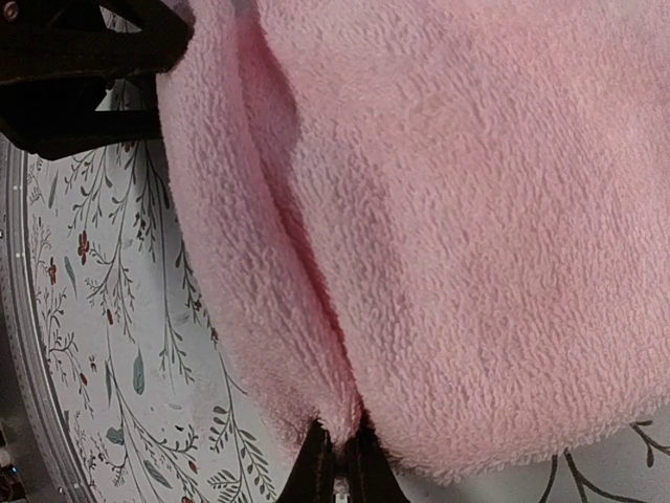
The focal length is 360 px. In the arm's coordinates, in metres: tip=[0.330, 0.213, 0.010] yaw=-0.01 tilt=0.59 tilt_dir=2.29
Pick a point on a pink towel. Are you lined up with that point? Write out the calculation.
Pink towel: pixel (422, 186)
Going straight down, the gripper lands at: (341, 431)
Error right in the image ≈ 0.025 m
Error up in the image ≈ 0.065 m
Image right, in the arm's axes = (cos(yaw), sin(yaw)) = (cos(-0.01), sin(-0.01)) = (1.000, -0.010)
Image up, in the arm's axes = (-sin(yaw), cos(yaw)) = (0.010, 1.000)
Move = error right × image right + error up × image up = 0.025 × (1.000, -0.010) + 0.065 × (0.010, 1.000) = (0.026, 0.065) m
Goal = tip + move = (0.330, 0.213) + (0.026, 0.065) = (0.356, 0.278) m
Length of the move = √(0.026² + 0.065²) = 0.070 m
Lined up (within 0.02 m)? 0.070 ≥ 0.02, so no
